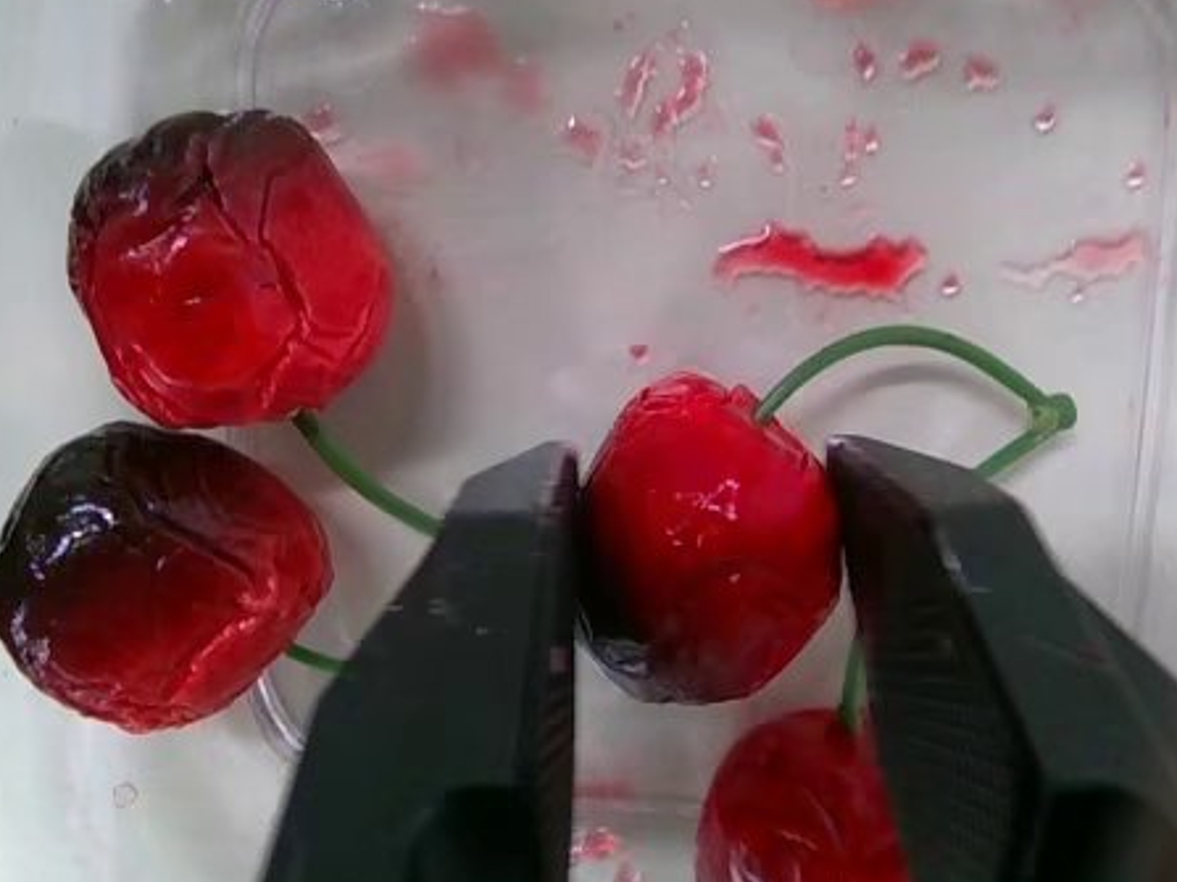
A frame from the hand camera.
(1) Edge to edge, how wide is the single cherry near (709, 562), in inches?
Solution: ~0.9 in
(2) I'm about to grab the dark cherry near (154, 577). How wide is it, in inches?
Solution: ~1.2 in
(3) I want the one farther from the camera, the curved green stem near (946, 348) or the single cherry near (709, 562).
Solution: the curved green stem
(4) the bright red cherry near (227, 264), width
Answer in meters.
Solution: ~0.029 m
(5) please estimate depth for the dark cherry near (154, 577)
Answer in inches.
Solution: ~4.0 in
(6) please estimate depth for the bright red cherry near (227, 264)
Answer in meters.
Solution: ~0.098 m
